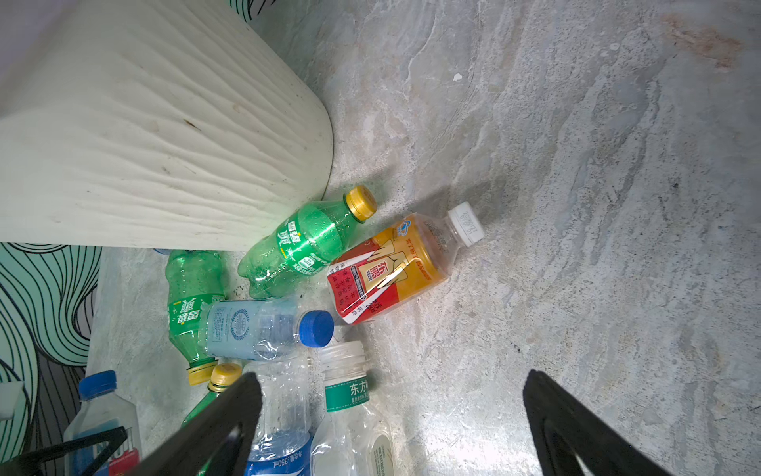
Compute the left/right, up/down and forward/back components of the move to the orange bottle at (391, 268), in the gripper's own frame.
0.003 metres right, 0.026 metres down, 0.109 metres forward
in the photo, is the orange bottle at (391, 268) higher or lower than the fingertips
higher
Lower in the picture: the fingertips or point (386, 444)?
point (386, 444)
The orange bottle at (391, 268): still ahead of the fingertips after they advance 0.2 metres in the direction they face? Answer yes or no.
no
